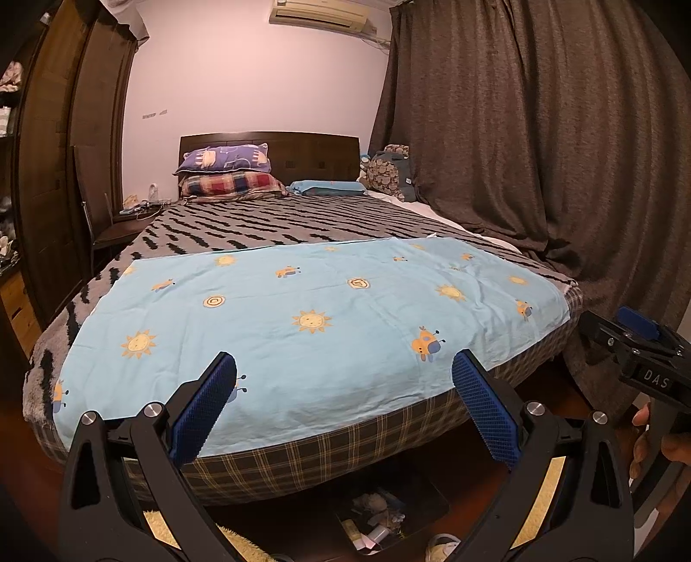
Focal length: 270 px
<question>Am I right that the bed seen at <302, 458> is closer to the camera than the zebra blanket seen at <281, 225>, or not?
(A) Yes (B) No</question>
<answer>A</answer>
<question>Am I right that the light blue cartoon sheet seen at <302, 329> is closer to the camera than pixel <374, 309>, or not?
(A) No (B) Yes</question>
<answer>B</answer>
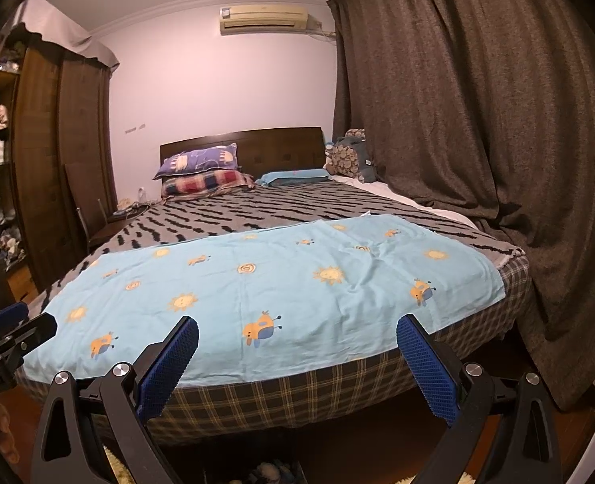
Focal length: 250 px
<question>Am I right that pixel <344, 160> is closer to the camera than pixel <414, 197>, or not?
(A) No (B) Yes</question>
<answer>A</answer>
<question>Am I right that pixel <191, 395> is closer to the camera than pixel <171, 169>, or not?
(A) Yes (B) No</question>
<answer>A</answer>
